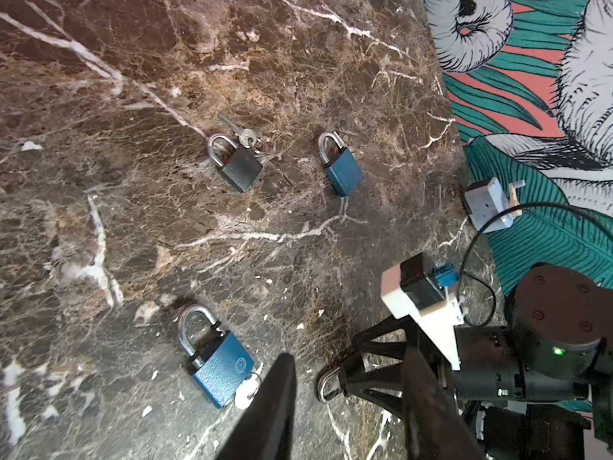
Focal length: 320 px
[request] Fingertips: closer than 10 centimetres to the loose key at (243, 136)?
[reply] Nope
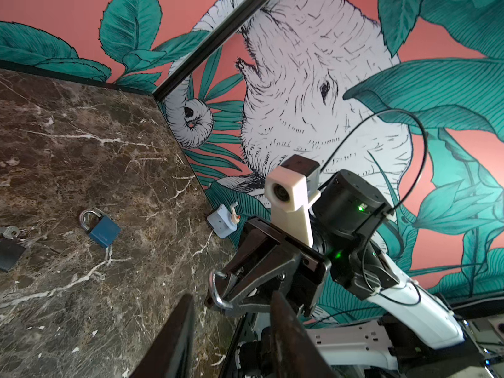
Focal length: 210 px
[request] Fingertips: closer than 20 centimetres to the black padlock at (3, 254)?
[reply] Nope
